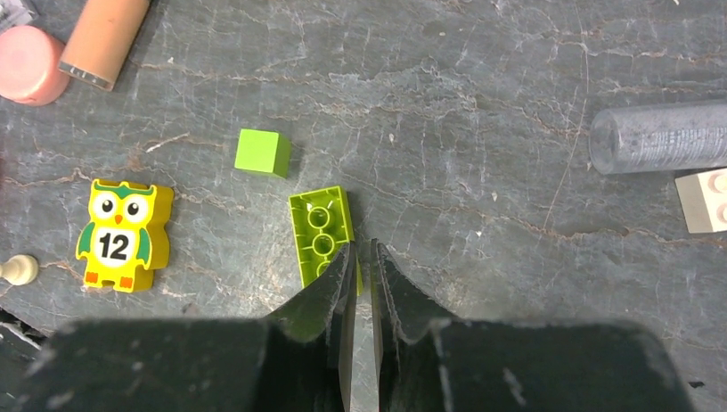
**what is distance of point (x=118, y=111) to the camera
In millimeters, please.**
276 mm

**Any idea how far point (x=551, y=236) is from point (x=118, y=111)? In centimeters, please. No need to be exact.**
30 cm

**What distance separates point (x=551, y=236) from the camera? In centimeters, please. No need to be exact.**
22 cm

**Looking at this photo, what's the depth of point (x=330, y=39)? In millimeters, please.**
257 mm

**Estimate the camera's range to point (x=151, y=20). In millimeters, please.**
279 mm

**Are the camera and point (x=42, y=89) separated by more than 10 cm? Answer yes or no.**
yes

